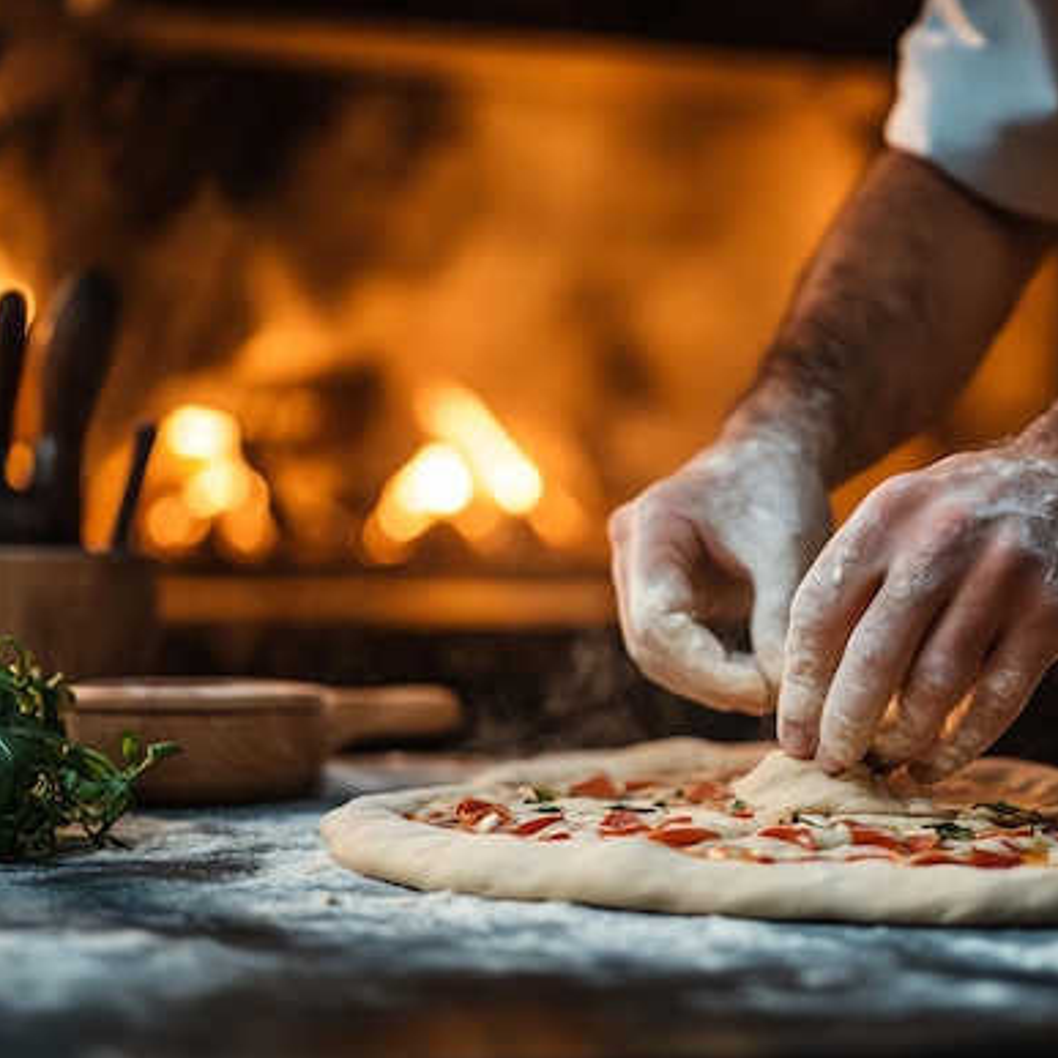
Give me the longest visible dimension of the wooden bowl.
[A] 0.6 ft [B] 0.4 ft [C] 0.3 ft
A
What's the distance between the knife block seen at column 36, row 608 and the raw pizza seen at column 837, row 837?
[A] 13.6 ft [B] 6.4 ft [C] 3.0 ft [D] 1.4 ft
D
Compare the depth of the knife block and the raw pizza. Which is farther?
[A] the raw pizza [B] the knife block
B
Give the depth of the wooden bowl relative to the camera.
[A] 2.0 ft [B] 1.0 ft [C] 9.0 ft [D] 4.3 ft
D
